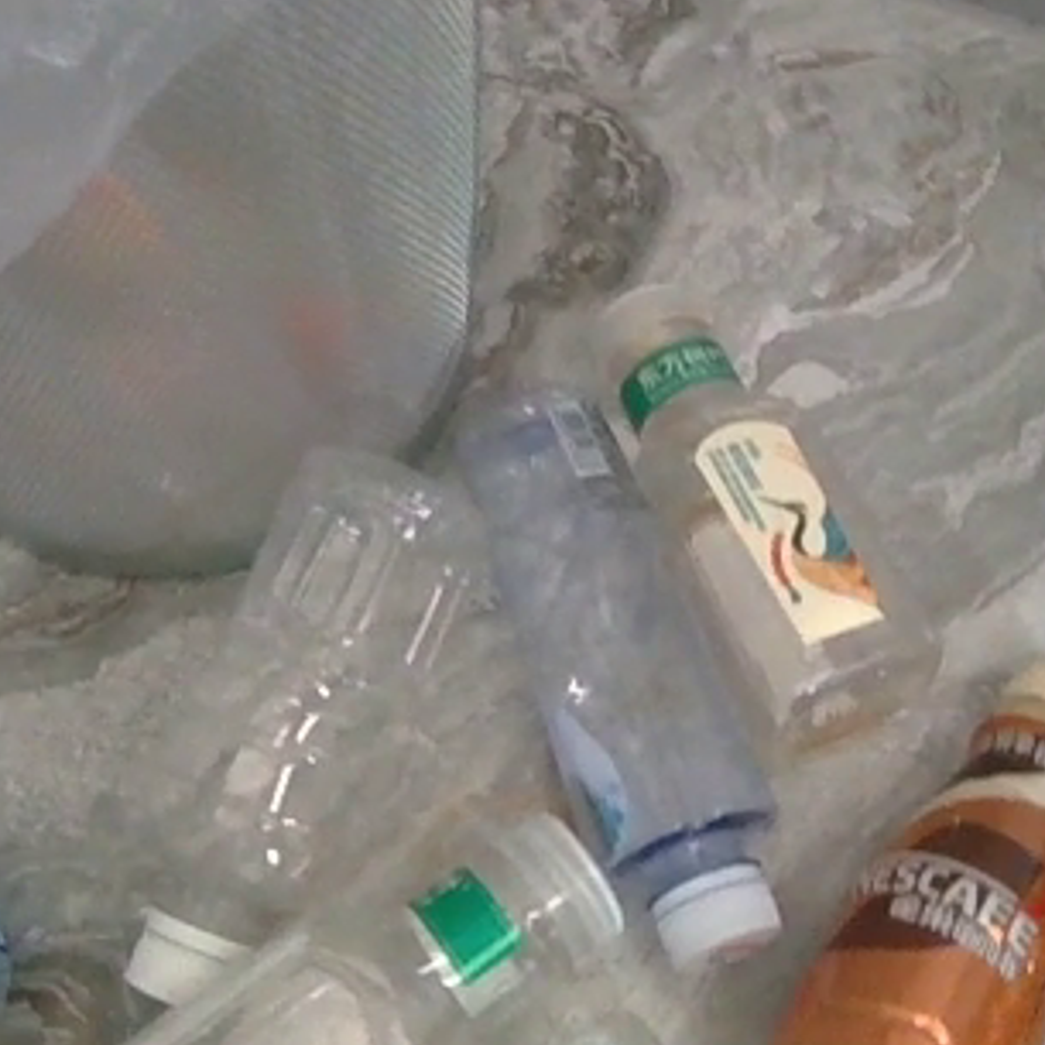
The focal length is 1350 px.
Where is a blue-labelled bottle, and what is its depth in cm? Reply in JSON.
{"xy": [649, 731], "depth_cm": 37.8}
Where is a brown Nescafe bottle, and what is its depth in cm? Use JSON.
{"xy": [916, 1029], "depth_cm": 31.6}
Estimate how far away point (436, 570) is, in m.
0.40
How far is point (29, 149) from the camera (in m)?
0.27
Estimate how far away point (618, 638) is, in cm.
39.5
